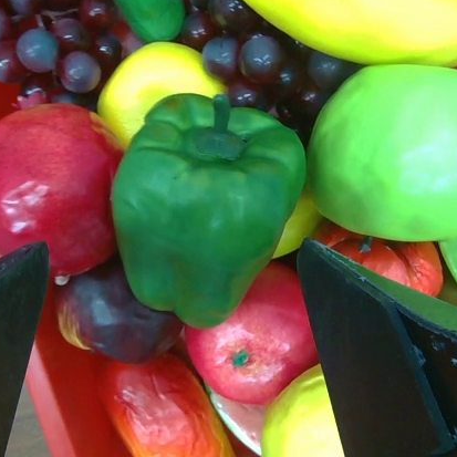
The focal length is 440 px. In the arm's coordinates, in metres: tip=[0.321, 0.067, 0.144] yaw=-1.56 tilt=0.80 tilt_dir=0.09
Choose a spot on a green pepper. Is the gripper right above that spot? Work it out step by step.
Green pepper: pixel (200, 203)
Spot straight below the gripper: (172, 248)
Gap right in the picture ≈ 0.009 m
Gap up in the picture ≈ 0.017 m
Picture right, in the arm's axes = (cos(yaw), sin(yaw)) = (cos(-1.56), sin(-1.56)) = (0.011, -1.000)
Picture up, in the arm's axes = (-sin(yaw), cos(yaw)) = (1.000, 0.011)
Move = gap right × picture right + gap up × picture up = 0.009 × (0.011, -1.000) + 0.017 × (1.000, 0.011) = (0.017, -0.009) m
Target = tip + move = (0.321, 0.067) + (0.017, -0.009) = (0.338, 0.058) m
Distance to move = √(0.017² + (-0.009)²) = 0.019 m
Lined up (within 0.02 m)? 0.019 < 0.02, so yes
